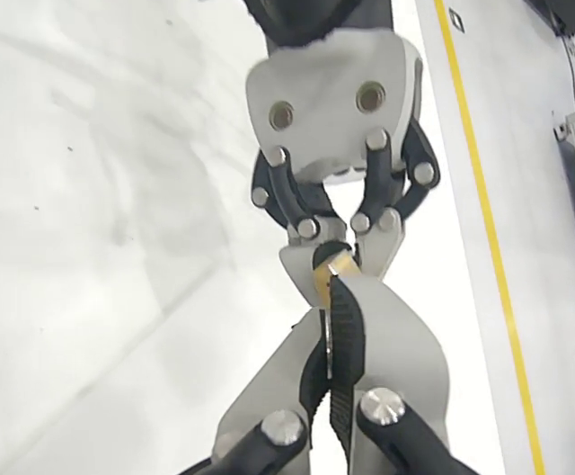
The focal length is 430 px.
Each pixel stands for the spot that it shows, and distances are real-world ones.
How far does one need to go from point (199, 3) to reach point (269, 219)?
195 mm

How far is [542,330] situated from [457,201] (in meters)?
0.83

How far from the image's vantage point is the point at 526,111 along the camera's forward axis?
2.69 meters

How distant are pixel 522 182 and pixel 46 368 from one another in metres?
2.60

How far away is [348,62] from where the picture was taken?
191 millimetres

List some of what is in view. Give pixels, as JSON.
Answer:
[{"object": "lock", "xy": [322, 283]}, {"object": "thin silver key", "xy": [329, 345]}]

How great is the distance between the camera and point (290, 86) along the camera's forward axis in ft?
0.66

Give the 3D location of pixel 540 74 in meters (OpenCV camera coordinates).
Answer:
(1.803, -1.158, 3.082)

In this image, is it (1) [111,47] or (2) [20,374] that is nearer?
(2) [20,374]

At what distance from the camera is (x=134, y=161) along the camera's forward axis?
30.5 centimetres

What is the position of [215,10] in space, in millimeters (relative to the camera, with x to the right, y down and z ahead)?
(-60, -194, 397)

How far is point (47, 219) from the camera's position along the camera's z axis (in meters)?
0.26

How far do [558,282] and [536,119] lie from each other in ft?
3.66

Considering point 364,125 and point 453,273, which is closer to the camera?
point 364,125

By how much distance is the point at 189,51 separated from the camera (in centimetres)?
36.6

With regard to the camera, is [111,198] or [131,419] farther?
[111,198]

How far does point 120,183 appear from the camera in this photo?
0.29 m

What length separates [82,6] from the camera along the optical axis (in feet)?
1.06
